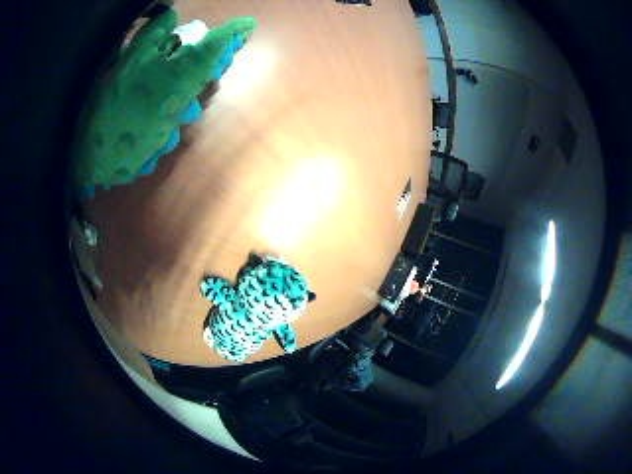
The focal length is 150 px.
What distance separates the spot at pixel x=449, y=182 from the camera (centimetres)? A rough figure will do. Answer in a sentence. The depth of the spot at pixel x=449, y=182 is 286 cm.
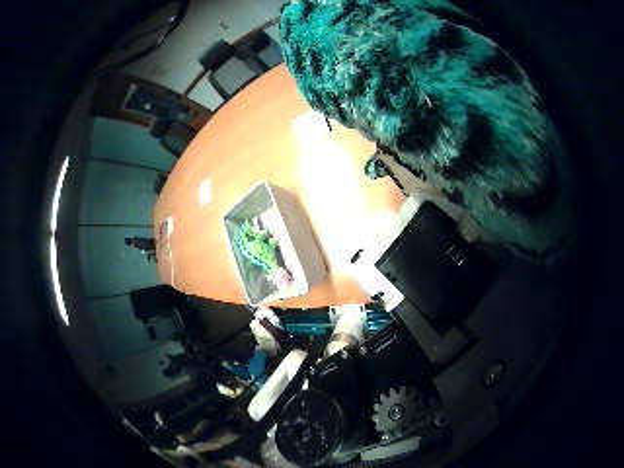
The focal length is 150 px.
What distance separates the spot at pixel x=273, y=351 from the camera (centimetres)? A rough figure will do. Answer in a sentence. The depth of the spot at pixel x=273, y=351 is 107 cm.
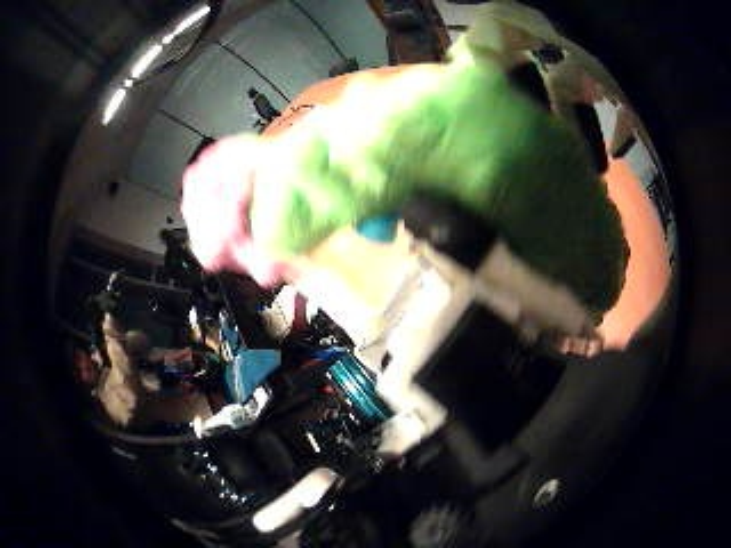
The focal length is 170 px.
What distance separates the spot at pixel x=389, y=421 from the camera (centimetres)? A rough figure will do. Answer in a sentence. The depth of the spot at pixel x=389, y=421 is 38 cm.
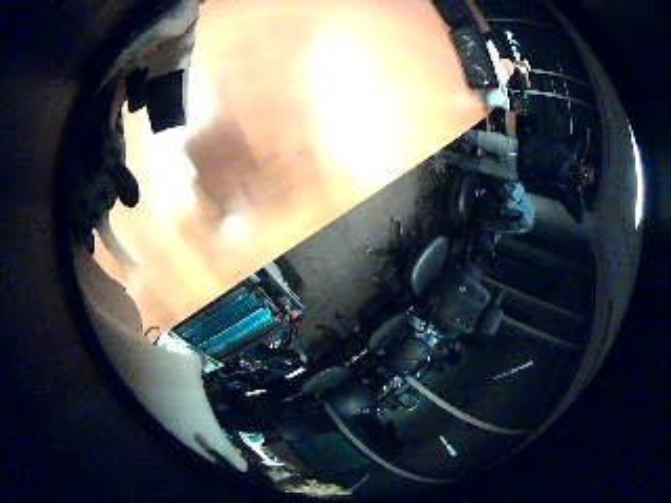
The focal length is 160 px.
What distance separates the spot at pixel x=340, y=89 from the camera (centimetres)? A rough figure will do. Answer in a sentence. The depth of the spot at pixel x=340, y=89 is 22 cm.
